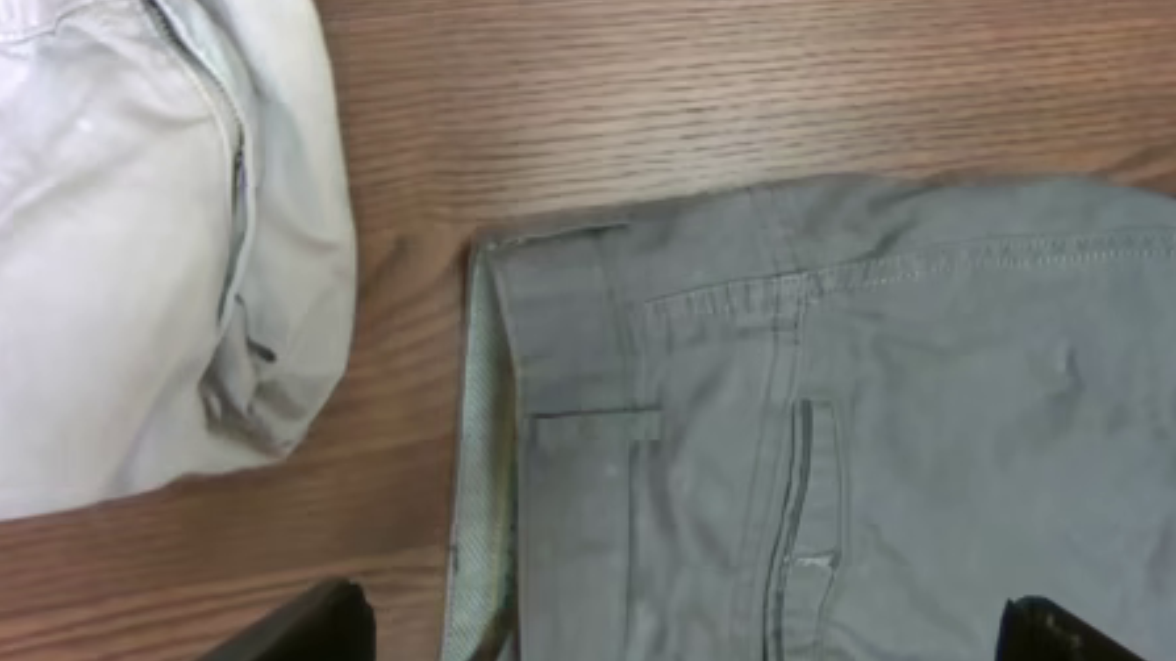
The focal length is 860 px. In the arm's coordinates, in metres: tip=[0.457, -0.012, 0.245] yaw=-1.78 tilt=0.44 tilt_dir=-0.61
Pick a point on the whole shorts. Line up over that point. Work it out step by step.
Whole shorts: at (872, 404)
Spot straight below the gripper: (571, 375)
Gap right in the picture ≈ 0.127 m
Gap up in the picture ≈ -0.013 m
Picture right, in the arm's axes = (cos(yaw), sin(yaw)) = (cos(-1.78), sin(-1.78)) = (-0.208, -0.978)
Picture up, in the arm's axes = (-sin(yaw), cos(yaw)) = (0.978, -0.208)
Move = gap right × picture right + gap up × picture up = 0.127 × (-0.208, -0.978) + (-0.013) × (0.978, -0.208) = (-0.039, -0.122) m
Goal = tip + move = (0.457, -0.012) + (-0.039, -0.122) = (0.418, -0.134) m
Distance to move = √((-0.039)² + (-0.122)²) = 0.128 m
Lined up before moving (within 0.02 m)? 0.128 ≥ 0.02, so no
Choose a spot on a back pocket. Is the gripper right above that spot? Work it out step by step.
Back pocket: at (811, 517)
Spot straight below the gripper: (571, 375)
Gap right in the picture ≈ 0.102 m
Gap up in the picture ≈ -0.062 m
Picture right, in the arm's axes = (cos(yaw), sin(yaw)) = (cos(-1.78), sin(-1.78)) = (-0.208, -0.978)
Picture up, in the arm's axes = (-sin(yaw), cos(yaw)) = (0.978, -0.208)
Move = gap right × picture right + gap up × picture up = 0.102 × (-0.208, -0.978) + (-0.062) × (0.978, -0.208) = (-0.082, -0.087) m
Goal = tip + move = (0.457, -0.012) + (-0.082, -0.087) = (0.375, -0.099) m
Distance to move = √((-0.082)² + (-0.087)²) = 0.120 m
Lined up (within 0.02 m)? 0.120 ≥ 0.02, so no
